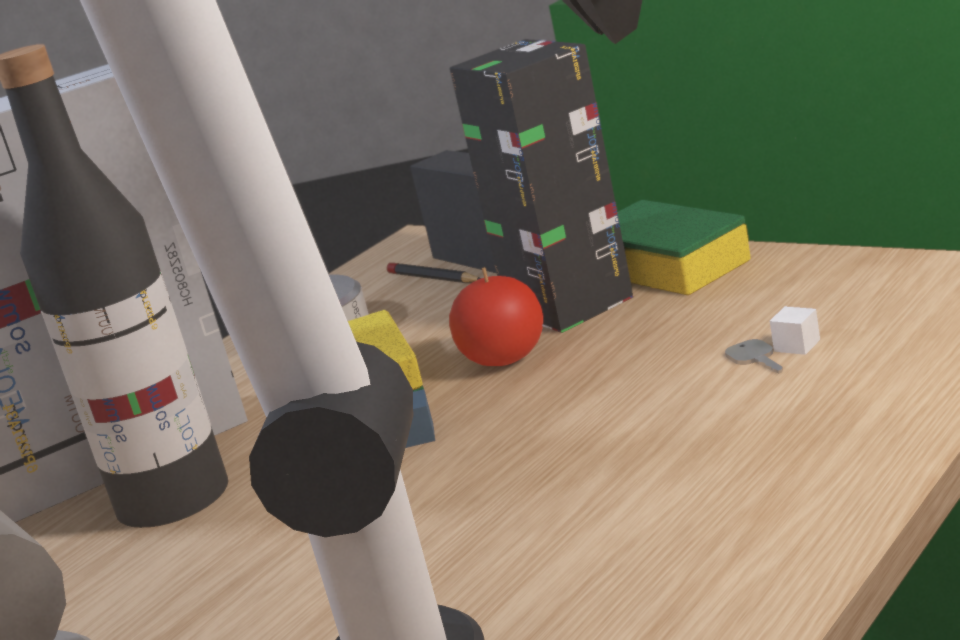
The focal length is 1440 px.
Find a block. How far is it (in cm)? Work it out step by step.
Position in the image: (795, 330)
Edge pixels: (771, 331), (818, 331)
Size in the image = 818 - 771 = 47 px
Actual size ≈ 3.1 cm
Depth = focal length * actual size / size in the image = 1440 * 3.1 / 47 = 95.0 cm
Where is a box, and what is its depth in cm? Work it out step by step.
Position in the image: (544, 177)
Edge pixels: (514, 43), (578, 324)
Size in the image = sqrt((578 - 514)^2 + (324 - 43)^2) = 288 px
Actual size ≈ 20.9 cm
Depth = focal length * actual size / size in the image = 1440 * 20.9 / 288 = 104.5 cm
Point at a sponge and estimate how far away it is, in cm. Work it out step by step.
Position in the image: (681, 245)
Edge pixels: (623, 240), (748, 260)
Size in the image = sqrt((748 - 623)^2 + (260 - 240)^2) = 127 px
Actual size ≈ 9.7 cm
Depth = focal length * actual size / size in the image = 1440 * 9.7 / 127 = 110.0 cm
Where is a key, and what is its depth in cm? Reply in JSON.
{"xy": [753, 354], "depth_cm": 94.4}
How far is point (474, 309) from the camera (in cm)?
99.0
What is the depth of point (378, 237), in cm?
361.9
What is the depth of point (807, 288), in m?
1.029
